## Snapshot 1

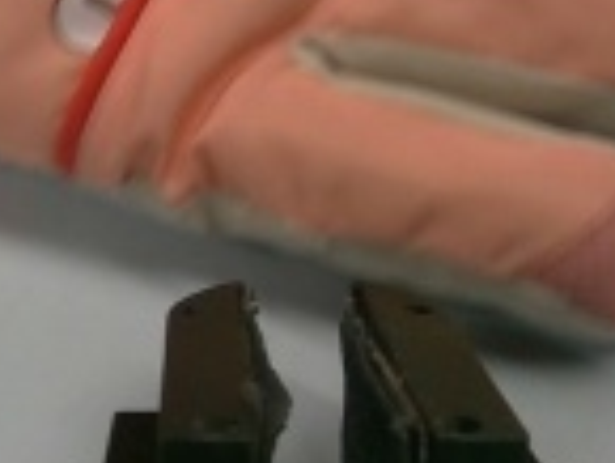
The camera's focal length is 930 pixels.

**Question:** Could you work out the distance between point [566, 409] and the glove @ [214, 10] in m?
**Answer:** 0.070 metres

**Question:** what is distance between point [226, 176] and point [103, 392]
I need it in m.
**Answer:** 0.036 metres

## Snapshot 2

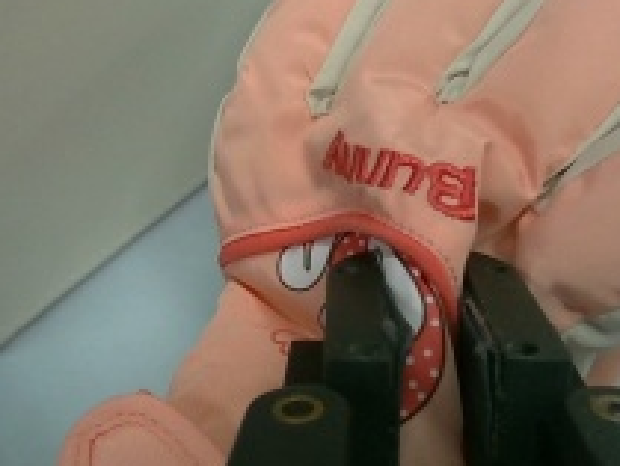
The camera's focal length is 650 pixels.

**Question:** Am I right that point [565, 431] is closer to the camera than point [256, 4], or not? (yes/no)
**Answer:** Yes

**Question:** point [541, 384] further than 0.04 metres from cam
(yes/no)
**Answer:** Yes

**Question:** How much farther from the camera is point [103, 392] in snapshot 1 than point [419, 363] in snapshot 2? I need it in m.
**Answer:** 0.041 metres

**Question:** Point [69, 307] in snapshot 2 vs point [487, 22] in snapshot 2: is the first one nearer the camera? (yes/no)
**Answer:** No

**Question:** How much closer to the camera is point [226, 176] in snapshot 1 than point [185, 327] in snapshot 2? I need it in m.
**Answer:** 0.068 metres

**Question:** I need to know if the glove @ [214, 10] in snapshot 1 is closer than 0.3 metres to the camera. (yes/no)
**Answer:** Yes

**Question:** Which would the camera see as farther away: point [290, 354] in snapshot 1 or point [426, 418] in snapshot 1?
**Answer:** Point [290, 354] in snapshot 1

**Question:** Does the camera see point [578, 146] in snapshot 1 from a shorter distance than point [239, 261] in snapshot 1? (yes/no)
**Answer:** Yes

